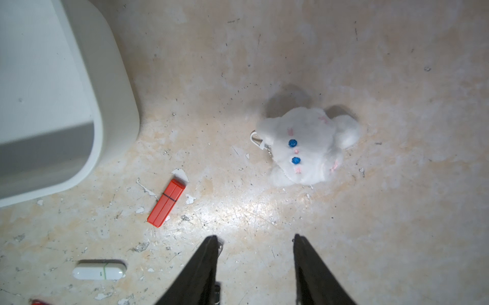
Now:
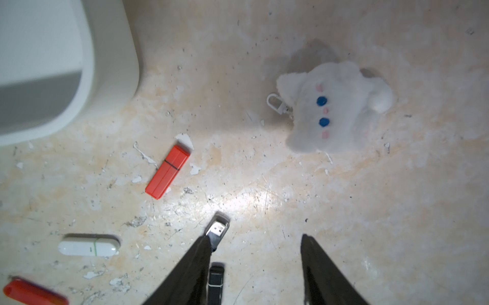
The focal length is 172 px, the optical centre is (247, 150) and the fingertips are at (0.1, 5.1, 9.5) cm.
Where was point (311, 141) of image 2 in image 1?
[287, 176]
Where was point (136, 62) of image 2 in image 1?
[136, 112]
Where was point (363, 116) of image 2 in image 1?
[329, 155]
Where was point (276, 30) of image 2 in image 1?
[255, 78]
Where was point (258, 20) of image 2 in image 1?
[239, 72]
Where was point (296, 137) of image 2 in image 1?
[275, 172]
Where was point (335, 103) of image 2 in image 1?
[304, 145]
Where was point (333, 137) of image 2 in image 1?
[305, 172]
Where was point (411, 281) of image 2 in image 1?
[397, 294]
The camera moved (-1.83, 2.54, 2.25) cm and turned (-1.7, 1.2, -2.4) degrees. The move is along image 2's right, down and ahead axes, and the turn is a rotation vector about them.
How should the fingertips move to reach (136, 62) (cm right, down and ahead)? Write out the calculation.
In image 1: (136, 112)
Lens distortion: small
With the camera's turn undone = (136, 112) rotated by (1.7, -1.2, 2.4) degrees = (132, 101)
Shift in y = 101 − 62 = 39 px
Pixels from centre = 101 − 150 = -49 px
Depth = (focal length × move down − pixels from centre × move ahead) / shift = (172 × 2.54 − (-49) × 2.25) / 39 = (436.88 − (-110.25)) / 39 = 547.13 / 39 = 14.0 cm
Right of the camera ≈ -9.2 cm
Down from the camera ≈ -6.7 cm
From the fingertips = (right, down, depth) − fingertips = (-9.2, -6.7, 14.0) − (0.1, 5.1, 9.5) = (-9.3, -11.8, 4.5) cm
Between the fingers? no
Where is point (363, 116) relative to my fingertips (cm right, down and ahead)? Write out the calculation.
In image 1: (329, 155)
Lens distortion: small
With the camera's turn undone = (329, 155) rotated by (1.7, -1.2, 2.4) degrees = (324, 153)
Shift in x = 324 − 363 = -39 px
Pixels from centre = 324 − 247 = 77 px
Depth = (focal length × move right − pixels from centre × move ahead) / shift = (172 × (-1.83) − 77 × 2.25) / (-39) = (-314.76 − 173.25) / (-39) = -488.01 / (-39) = 12.5 cm
Right of the camera ≈ 8.4 cm
Down from the camera ≈ -2.3 cm
From the fingertips = (right, down, depth) − fingertips = (8.4, -2.3, 12.5) − (0.1, 5.1, 9.5) = (8.3, -7.4, 3.0) cm
Between the fingers? no
